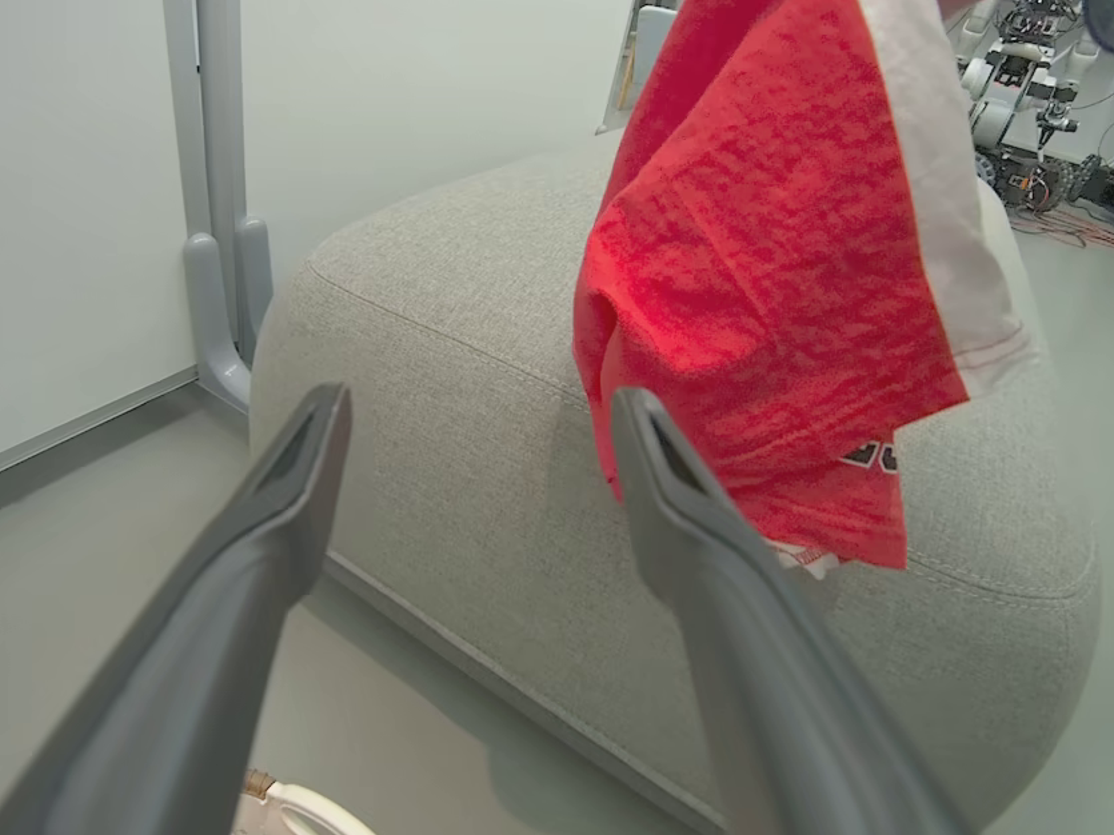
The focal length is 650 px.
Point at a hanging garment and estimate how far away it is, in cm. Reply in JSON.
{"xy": [779, 247], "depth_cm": 23.1}
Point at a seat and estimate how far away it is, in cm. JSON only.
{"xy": [432, 314], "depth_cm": 43.9}
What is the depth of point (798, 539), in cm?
27.4
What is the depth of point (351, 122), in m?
0.824
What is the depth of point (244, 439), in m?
0.821
